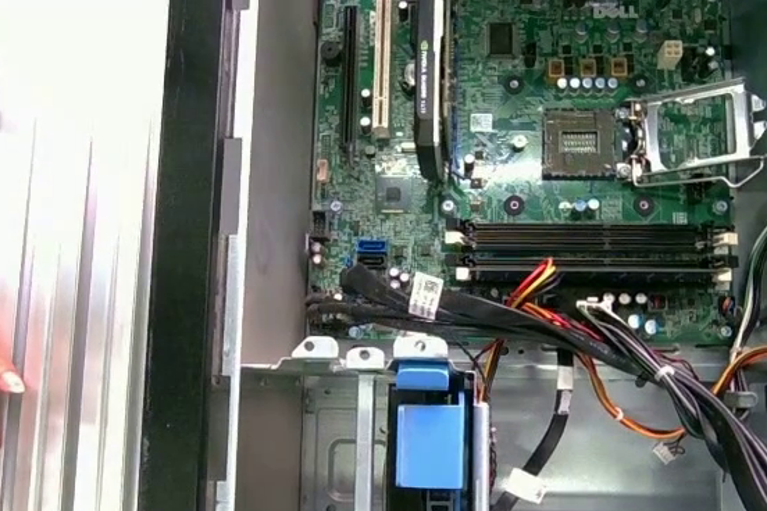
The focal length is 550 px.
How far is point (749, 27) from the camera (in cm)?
30.8
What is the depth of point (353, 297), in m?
0.286
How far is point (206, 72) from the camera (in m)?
0.173
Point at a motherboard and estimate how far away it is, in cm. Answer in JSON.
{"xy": [481, 135], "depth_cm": 32.8}
